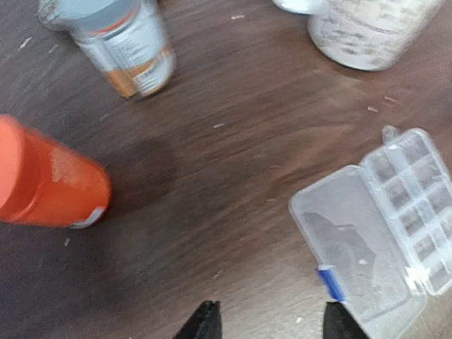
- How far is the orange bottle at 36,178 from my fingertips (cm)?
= 13.1
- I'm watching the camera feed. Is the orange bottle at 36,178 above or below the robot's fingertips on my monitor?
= above
